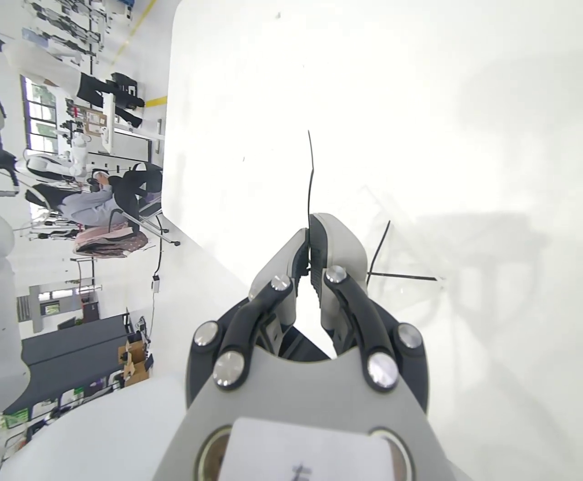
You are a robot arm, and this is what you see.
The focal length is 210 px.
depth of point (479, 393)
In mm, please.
149 mm

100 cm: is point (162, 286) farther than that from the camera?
yes

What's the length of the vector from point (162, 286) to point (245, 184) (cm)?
348.6 cm

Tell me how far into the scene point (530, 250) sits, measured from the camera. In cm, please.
13.1 cm

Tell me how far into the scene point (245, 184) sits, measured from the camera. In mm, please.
353 mm

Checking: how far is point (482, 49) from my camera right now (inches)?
5.7 in

